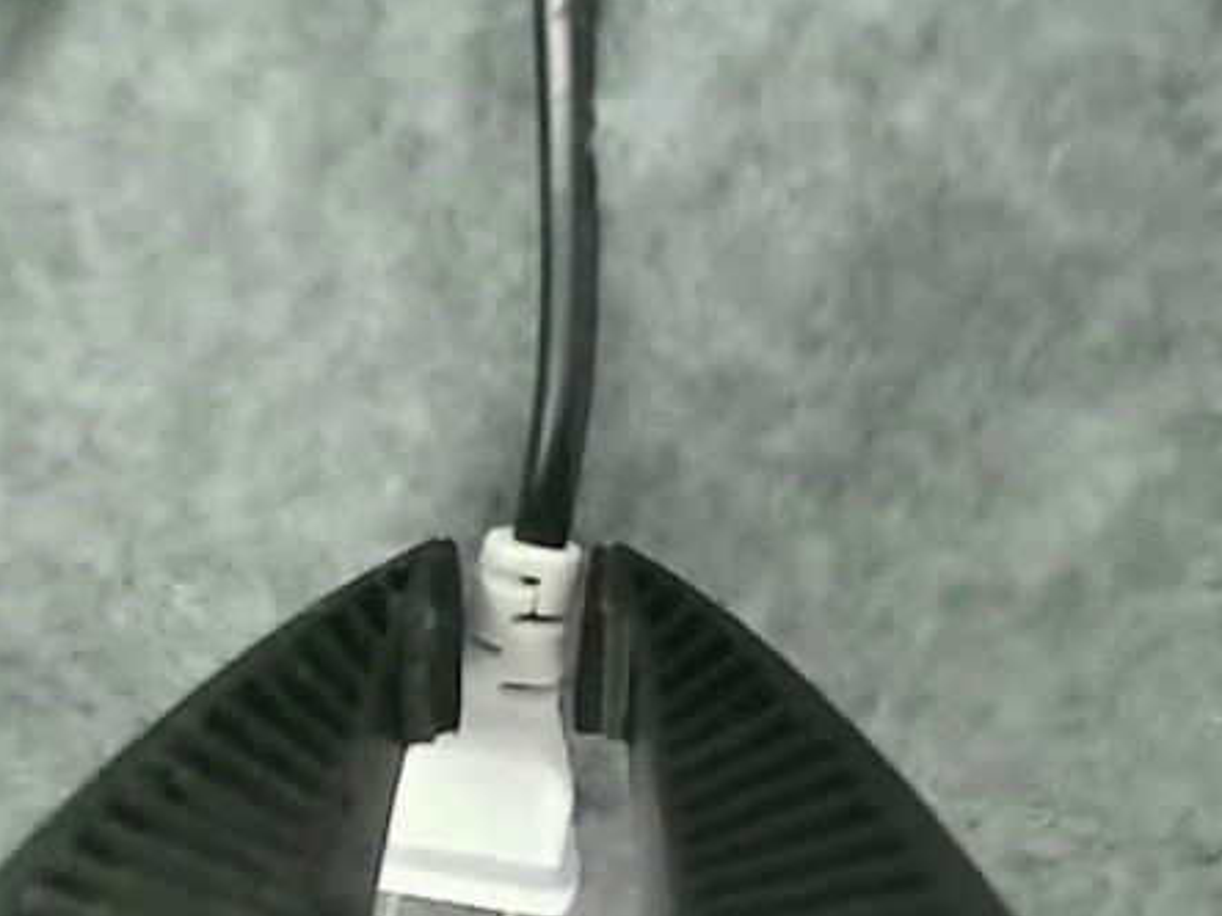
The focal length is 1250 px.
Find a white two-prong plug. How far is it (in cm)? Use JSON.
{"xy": [481, 840], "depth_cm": 13.1}
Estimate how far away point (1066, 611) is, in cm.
14.5
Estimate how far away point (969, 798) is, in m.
0.151
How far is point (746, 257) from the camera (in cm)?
13.2
